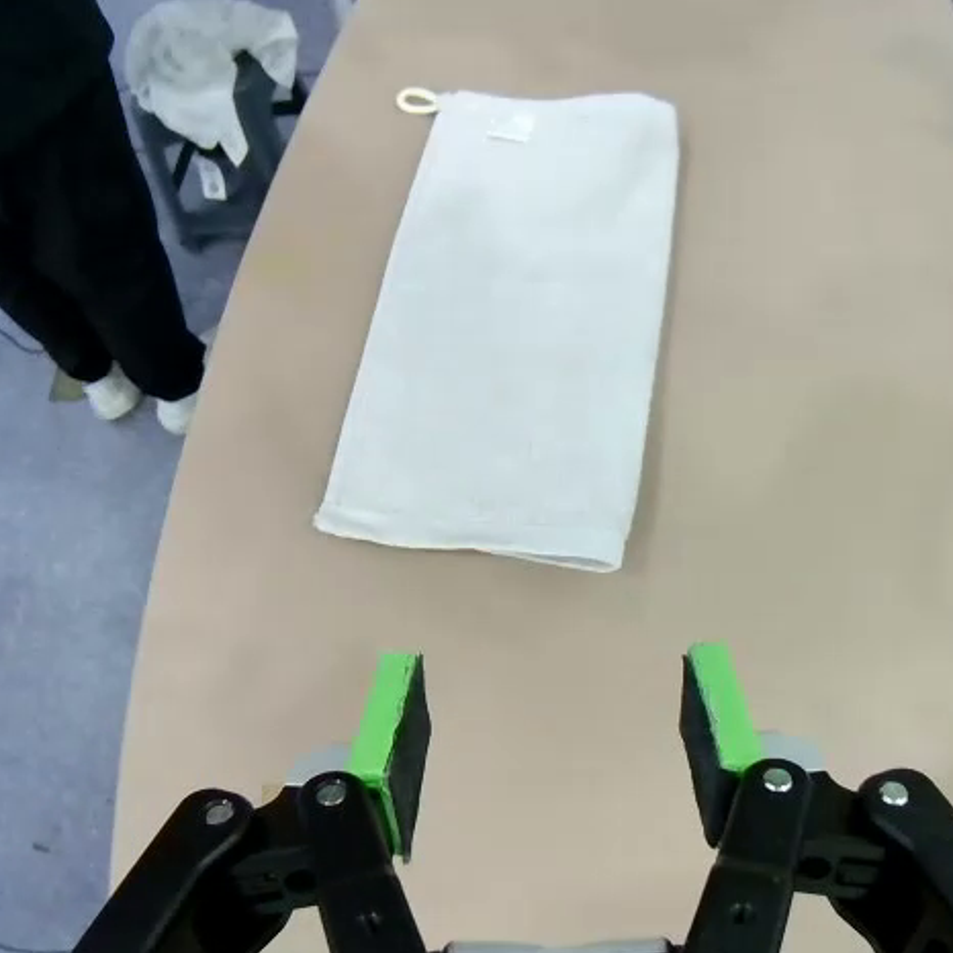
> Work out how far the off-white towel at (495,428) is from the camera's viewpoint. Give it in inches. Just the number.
17.0
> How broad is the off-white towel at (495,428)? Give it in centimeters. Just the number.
17.8
